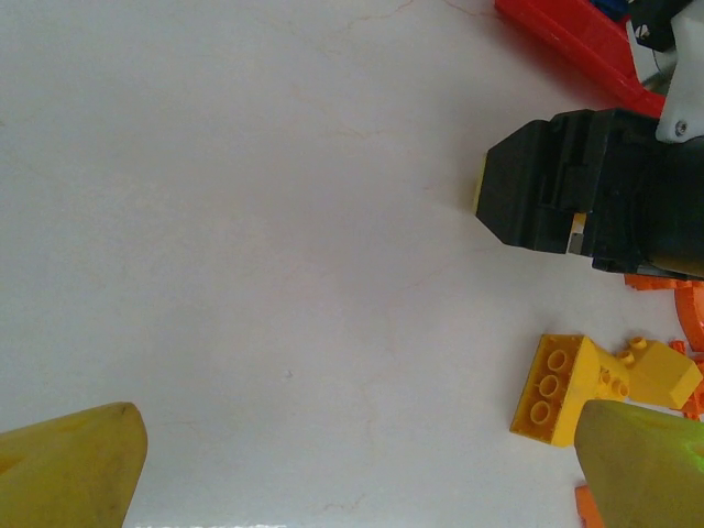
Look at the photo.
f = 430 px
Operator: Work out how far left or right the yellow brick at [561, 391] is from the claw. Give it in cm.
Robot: 11.4 right
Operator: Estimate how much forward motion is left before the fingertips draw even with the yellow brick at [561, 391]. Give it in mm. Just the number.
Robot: 116
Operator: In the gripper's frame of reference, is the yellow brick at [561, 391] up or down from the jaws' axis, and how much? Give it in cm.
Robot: 9.5 down
